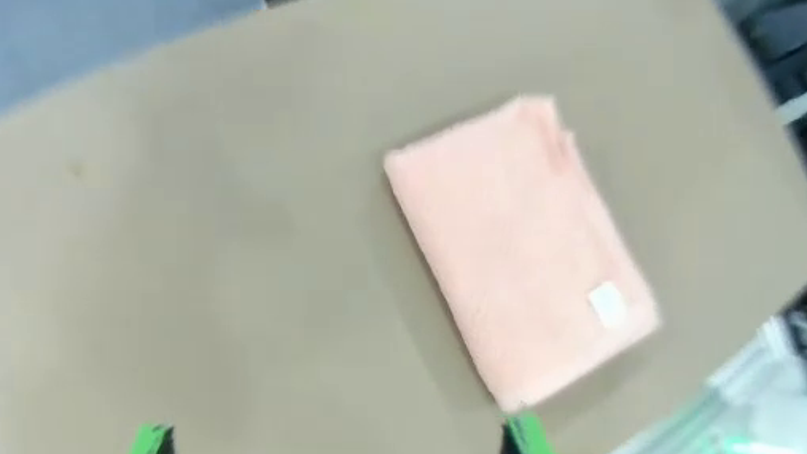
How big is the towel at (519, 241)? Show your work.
Real span ≈ 26.1 cm
Endpoints: (461, 123), (585, 373)
Span in pixels = √((585 - 461)² + (373 - 123)²) = 279 px
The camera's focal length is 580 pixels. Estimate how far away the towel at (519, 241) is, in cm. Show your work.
Depth = focal length · real span / span in pixels = 580 · 26.1 / 279 = 54.3 cm
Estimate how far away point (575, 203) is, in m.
0.537
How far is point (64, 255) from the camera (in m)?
0.505
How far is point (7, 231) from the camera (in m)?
0.500
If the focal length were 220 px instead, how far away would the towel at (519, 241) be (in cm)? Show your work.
Depth = focal length · real span / span in pixels = 220 · 26.1 / 279 = 20.6 cm
